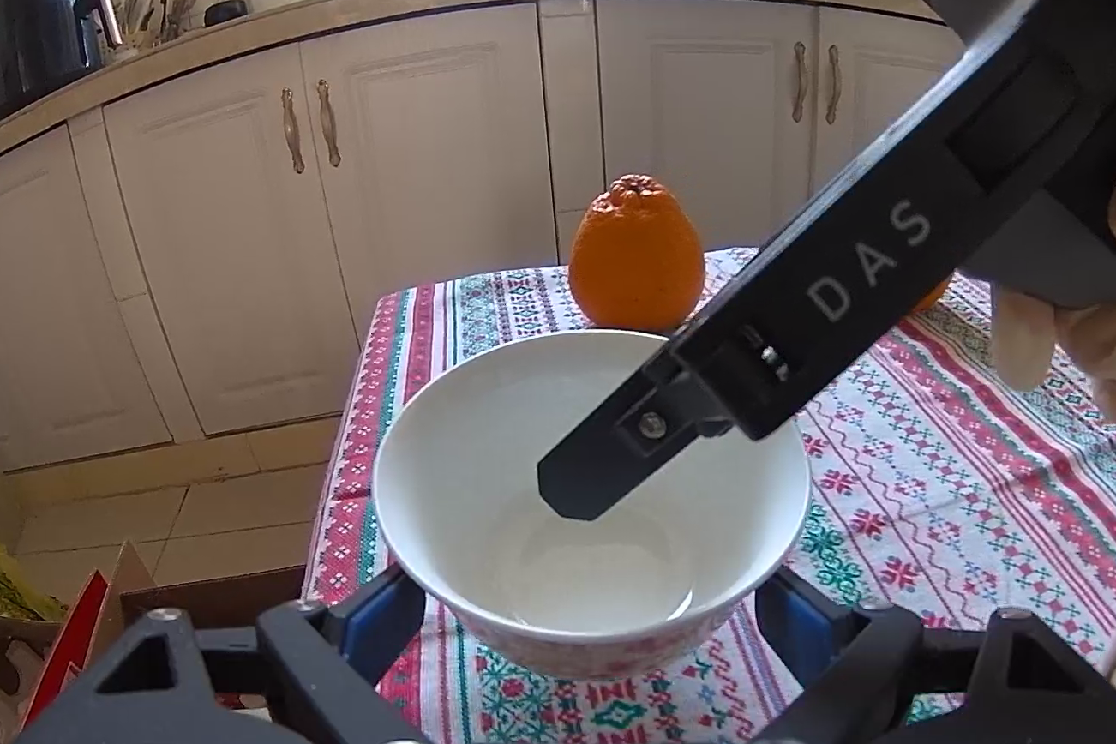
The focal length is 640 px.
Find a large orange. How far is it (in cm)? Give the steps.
Position in the image: (636, 255)
Edges: (571, 245), (704, 259)
Span in the image = √((704 - 571)² + (259 - 245)²) = 134 px
Real span ≈ 7.6 cm
Depth = focal length · real span / span in the image = 640 · 7.6 / 134 = 36.3 cm
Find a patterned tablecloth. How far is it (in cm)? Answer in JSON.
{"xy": [985, 461], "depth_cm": 26.5}
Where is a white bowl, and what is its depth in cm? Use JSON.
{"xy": [599, 572], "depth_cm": 18.3}
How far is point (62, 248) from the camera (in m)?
0.81
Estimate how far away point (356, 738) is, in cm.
6.1
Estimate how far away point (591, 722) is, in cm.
18.0
